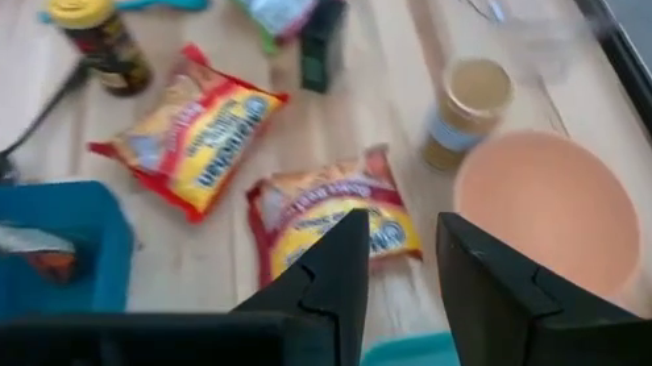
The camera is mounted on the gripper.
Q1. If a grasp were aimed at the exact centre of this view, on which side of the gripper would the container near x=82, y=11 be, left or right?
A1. Left

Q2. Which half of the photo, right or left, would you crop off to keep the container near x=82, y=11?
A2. Right

